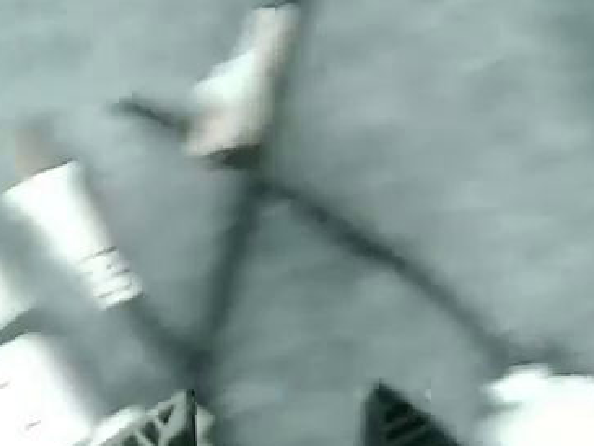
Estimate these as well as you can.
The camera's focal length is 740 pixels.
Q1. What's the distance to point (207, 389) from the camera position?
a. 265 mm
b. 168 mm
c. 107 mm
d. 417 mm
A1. b. 168 mm

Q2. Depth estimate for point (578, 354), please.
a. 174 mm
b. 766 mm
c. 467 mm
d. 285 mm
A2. a. 174 mm

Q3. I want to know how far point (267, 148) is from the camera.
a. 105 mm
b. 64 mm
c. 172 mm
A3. c. 172 mm

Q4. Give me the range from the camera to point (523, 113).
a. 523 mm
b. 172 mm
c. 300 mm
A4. b. 172 mm

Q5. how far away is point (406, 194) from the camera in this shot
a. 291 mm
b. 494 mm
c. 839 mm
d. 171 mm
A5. d. 171 mm

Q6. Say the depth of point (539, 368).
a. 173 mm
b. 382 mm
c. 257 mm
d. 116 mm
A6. a. 173 mm

